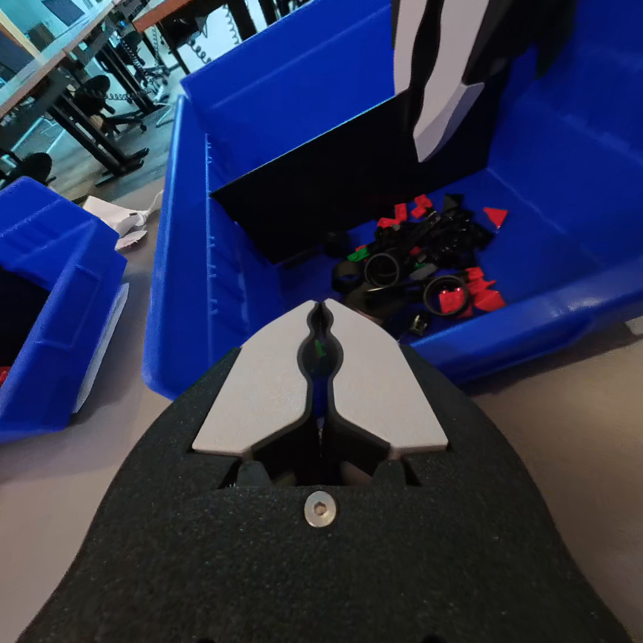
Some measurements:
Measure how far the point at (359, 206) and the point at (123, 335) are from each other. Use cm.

The distance is about 25.6 cm.

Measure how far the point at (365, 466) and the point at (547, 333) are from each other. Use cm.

The distance is about 9.0 cm.

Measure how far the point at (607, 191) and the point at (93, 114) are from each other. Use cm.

The distance is about 400.6 cm.

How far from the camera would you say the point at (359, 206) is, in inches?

Around 8.1 in.

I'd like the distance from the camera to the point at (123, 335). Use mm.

It's 269 mm away.

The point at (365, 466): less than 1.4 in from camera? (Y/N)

N.

